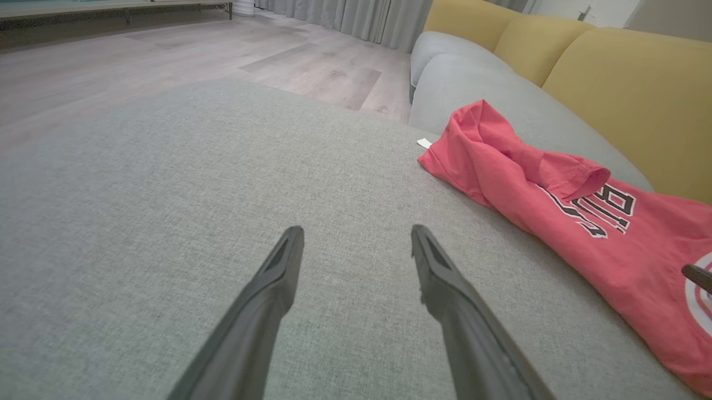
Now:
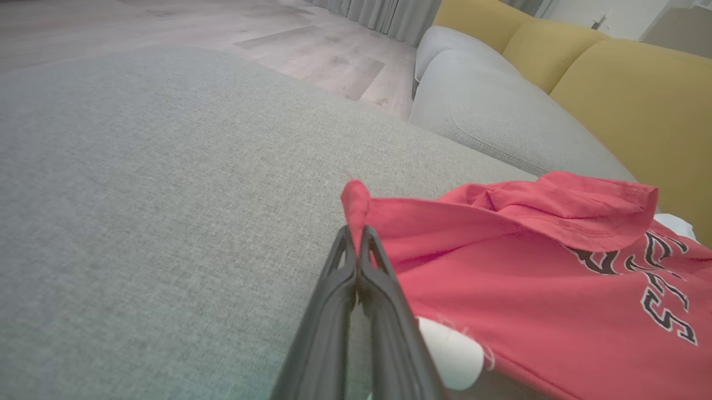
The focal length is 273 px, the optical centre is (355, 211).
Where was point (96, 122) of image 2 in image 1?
[179, 144]
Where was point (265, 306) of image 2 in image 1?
[324, 253]
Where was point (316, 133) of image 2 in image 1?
[337, 140]
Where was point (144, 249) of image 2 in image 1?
[240, 224]
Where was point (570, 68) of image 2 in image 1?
[560, 60]
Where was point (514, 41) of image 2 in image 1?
[504, 39]
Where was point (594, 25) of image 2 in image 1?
[580, 16]
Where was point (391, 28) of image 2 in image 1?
[384, 37]
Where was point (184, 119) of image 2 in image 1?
[239, 137]
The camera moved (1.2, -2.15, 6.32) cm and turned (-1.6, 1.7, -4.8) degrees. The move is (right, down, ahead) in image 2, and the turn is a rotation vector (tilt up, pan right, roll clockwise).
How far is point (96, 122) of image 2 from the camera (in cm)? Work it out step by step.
Same point in image 1: (179, 144)
Lens distortion: too large to triangulate
Depth by eye ≈ 17.6 cm
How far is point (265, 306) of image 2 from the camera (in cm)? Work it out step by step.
Same point in image 1: (324, 253)
Lens distortion: small
With the camera's turn undone = (324, 253) rotated by (1.6, -1.7, 4.8) degrees = (313, 242)
Parallax in y = 242 - 306 = -64 px
Pixels from centre = 242 - 211 = 31 px
Depth = (focal length * move down - pixels from centre * move ahead) / parallax = (273 * (-2.15) - 31 * 6.32) / (-64) = (-586.95 - 195.92) / (-64) = -782.87 / (-64) = 12.2 cm
